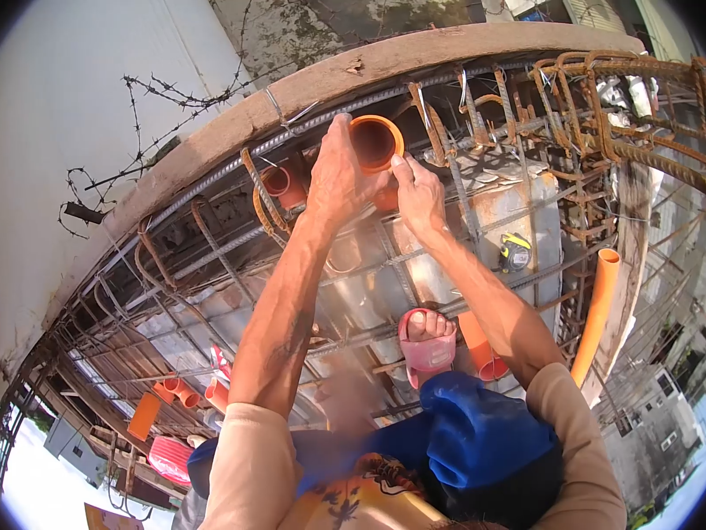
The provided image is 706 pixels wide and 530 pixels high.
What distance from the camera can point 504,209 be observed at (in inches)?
15.90

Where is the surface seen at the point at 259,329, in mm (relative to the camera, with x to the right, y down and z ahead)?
(-95, 66, 261)

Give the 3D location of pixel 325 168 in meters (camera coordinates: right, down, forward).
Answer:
(-0.033, -0.116, 0.313)

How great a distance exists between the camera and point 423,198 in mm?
323

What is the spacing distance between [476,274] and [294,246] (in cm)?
21.8

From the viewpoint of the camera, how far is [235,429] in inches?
7.83

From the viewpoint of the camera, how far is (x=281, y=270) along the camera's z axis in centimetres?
29.7

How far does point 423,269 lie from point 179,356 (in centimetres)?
66.4

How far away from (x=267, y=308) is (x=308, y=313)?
4.7 centimetres

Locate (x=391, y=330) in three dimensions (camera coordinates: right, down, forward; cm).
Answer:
(7.1, 11.9, 48.6)

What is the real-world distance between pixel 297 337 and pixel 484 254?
353 millimetres

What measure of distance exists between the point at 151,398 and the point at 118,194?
786 millimetres

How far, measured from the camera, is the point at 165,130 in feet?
5.010

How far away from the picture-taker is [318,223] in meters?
0.320

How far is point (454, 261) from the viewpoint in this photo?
315mm

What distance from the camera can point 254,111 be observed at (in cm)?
28.2

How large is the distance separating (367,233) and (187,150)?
0.301m

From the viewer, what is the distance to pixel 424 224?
1.068 ft
